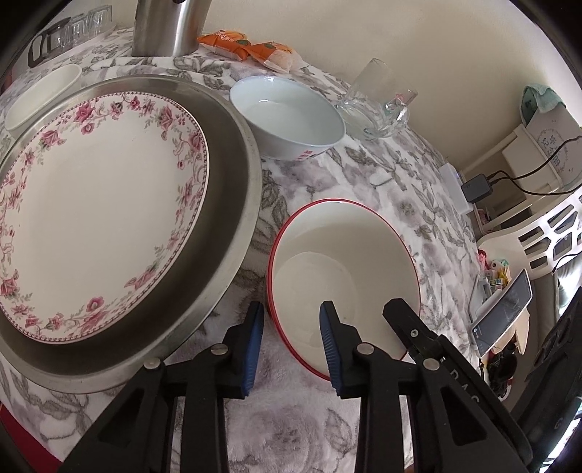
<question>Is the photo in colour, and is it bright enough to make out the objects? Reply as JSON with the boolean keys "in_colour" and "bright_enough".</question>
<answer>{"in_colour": true, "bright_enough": true}</answer>
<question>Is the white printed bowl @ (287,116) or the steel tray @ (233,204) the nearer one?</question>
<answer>The steel tray.</answer>
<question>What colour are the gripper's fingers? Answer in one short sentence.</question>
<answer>The gripper's fingers are black.</answer>
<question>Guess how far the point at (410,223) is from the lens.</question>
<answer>262 millimetres.</answer>
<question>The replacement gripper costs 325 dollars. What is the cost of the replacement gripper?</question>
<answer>325 dollars</answer>
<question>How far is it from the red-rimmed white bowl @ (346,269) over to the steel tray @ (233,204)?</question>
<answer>114 millimetres.</answer>
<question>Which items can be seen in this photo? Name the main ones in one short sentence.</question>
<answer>There are bowls, a floral-patterned plate or dish in a large metal pan, a glass mug, orange packets, a phone, white chairs and a black gripper on a marble-patterned surface.</answer>
